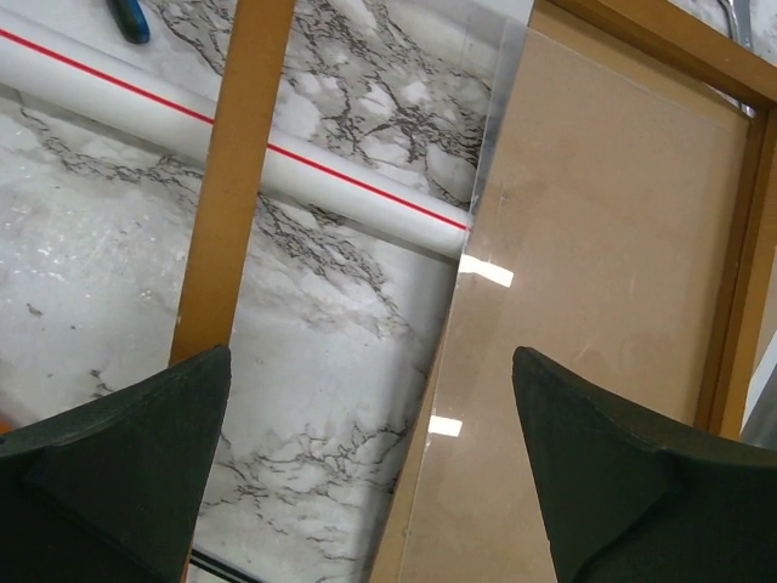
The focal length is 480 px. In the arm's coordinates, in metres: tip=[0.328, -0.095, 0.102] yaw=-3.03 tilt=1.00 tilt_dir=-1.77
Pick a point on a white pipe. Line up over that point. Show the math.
White pipe: pixel (46, 66)
Spot straight below the gripper: (299, 345)
Gap right in the image: about -0.098 m
Gap up in the image: about 0.102 m
Image right, in the arm's axes = (cos(yaw), sin(yaw)) = (cos(-3.03), sin(-3.03)) = (-0.994, -0.111)
Image up, in the arm's axes = (-sin(yaw), cos(yaw)) = (0.111, -0.994)
Move = gap right * image right + gap up * image up = -0.098 * (-0.994, -0.111) + 0.102 * (0.111, -0.994) = (0.109, -0.091) m
New position = tip + move = (0.328, -0.095) + (0.109, -0.091) = (0.437, -0.186) m
Distance to move = sqrt(0.109^2 + (-0.091)^2) = 0.142 m
Already lined up (within 0.02 m)? 0.142 >= 0.02, so no
